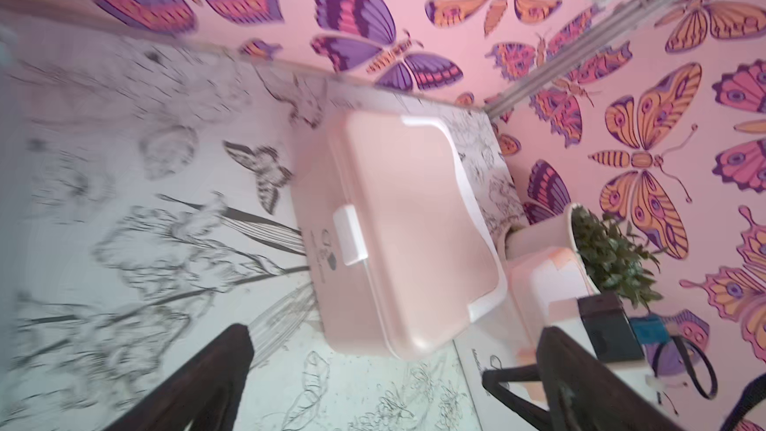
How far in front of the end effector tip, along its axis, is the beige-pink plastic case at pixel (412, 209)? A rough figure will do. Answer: 18cm.
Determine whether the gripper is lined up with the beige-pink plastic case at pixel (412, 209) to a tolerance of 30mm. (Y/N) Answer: N.
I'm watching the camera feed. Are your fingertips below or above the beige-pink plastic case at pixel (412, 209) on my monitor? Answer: Below.
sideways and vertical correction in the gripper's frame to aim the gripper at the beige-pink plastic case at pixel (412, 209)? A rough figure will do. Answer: 2cm right; 7cm down.
